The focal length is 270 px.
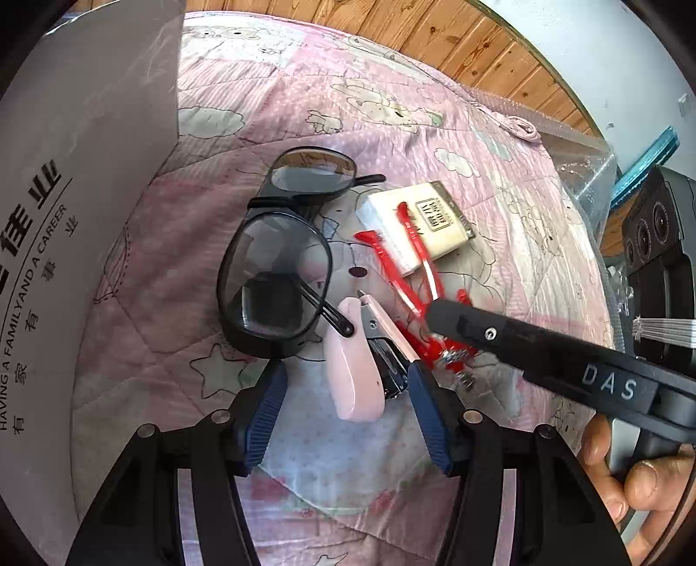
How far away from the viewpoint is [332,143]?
0.628 feet

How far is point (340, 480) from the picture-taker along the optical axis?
0.364 ft

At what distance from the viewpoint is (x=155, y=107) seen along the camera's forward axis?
89 mm

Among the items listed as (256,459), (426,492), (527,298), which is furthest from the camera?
(527,298)

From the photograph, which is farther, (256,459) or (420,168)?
(420,168)

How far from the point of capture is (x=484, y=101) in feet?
1.429

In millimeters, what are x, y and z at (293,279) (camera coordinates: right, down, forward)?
(-25, -7, 123)

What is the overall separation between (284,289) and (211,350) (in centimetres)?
4.6

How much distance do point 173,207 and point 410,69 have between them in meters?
0.511

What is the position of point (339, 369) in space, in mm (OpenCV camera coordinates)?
(-4, 34, 120)

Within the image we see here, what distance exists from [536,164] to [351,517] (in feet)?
2.253

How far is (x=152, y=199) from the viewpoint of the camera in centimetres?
12.3

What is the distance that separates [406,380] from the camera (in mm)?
125

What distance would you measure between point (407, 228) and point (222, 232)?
0.107 meters

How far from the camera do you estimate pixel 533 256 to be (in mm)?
262

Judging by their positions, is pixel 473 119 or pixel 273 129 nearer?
pixel 273 129

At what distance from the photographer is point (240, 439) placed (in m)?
0.067

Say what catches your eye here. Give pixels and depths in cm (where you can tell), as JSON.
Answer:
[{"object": "pink stapler", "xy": [352, 361], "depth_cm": 11.8}, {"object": "grey cardboard box", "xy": [87, 196]}]
